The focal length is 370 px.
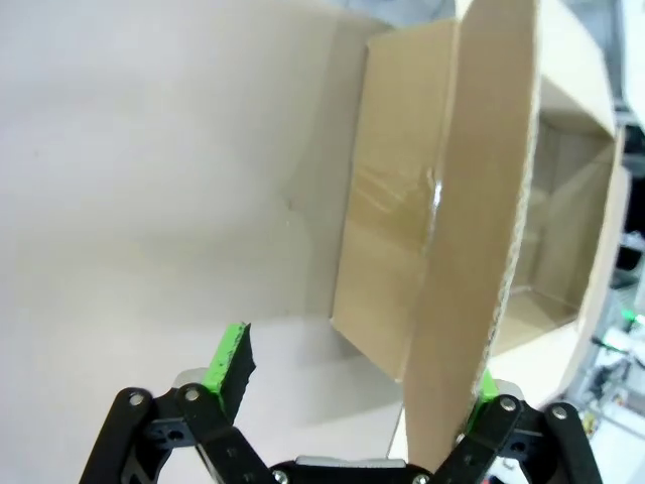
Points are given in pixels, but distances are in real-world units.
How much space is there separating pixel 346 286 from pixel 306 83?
16.8 cm

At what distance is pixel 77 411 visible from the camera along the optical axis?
23.5 cm

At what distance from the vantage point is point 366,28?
0.887ft

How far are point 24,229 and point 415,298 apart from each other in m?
0.27

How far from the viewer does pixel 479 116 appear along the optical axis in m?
0.13

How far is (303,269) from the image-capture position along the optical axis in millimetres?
302

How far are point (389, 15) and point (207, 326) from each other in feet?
1.01

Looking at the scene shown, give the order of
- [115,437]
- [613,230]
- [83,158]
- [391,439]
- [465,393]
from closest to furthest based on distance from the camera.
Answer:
1. [115,437]
2. [465,393]
3. [83,158]
4. [391,439]
5. [613,230]

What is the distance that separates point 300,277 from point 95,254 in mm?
164

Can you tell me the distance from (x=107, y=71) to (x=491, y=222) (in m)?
0.24

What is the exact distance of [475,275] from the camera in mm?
126

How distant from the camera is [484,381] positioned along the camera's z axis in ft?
0.36

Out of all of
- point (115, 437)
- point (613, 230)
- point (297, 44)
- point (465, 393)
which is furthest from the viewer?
point (613, 230)

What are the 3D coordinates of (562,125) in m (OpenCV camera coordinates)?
(0.314, -0.160, 0.389)

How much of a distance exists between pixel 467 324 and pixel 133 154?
0.728ft

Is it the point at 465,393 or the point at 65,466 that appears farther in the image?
the point at 65,466

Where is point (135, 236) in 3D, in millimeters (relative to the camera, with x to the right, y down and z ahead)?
(-131, -8, 232)

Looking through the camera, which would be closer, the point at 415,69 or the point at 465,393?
the point at 465,393

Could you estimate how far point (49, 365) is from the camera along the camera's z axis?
0.713 feet

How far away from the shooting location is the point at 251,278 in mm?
282

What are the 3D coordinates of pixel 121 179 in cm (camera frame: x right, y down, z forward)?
(-13.6, -4.5, 21.9)

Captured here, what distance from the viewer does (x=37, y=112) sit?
0.582 feet

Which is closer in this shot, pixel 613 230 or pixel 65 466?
pixel 65 466
